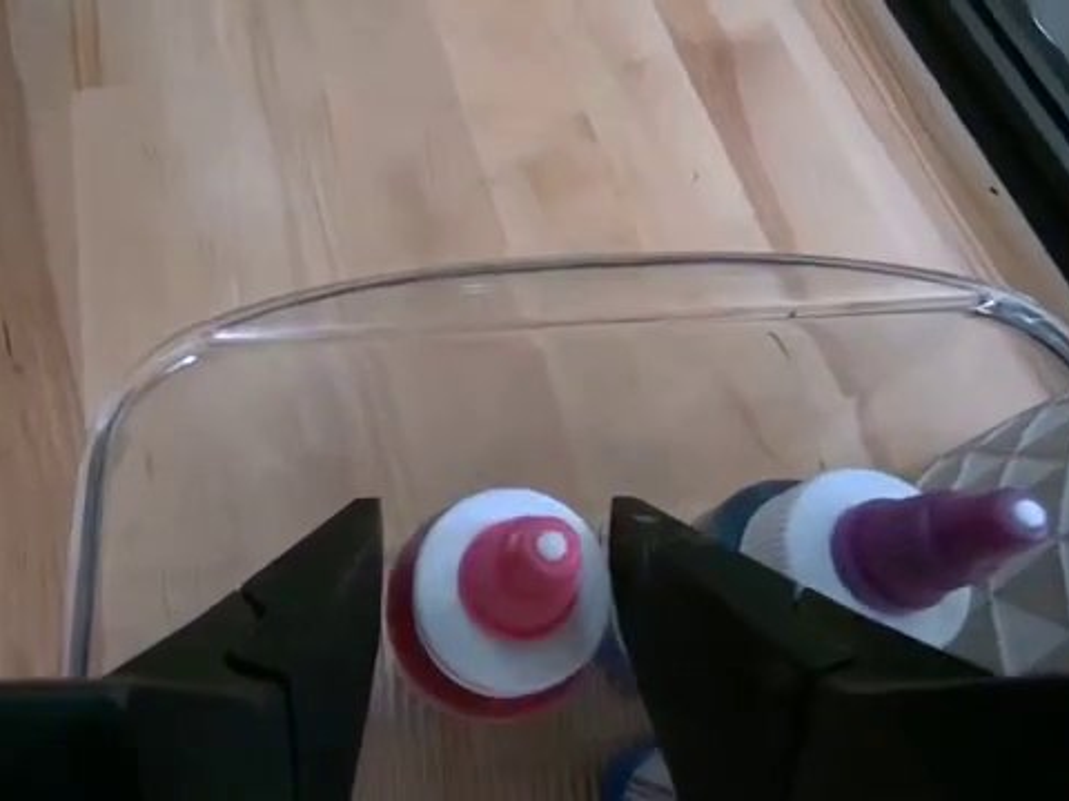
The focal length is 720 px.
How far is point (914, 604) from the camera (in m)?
0.092
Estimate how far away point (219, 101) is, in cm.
25.2
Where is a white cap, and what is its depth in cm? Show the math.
Pixel: (502, 599)
Edge pixels: (512, 490), (512, 697)
Size in the image = 697 - 490 = 207 px
Actual size ~ 2.7 cm
Depth = focal length * actual size / size in the image = 720 * 2.7 / 207 = 9.4 cm
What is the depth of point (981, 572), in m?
0.083
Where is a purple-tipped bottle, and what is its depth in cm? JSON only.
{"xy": [903, 541], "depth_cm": 8.9}
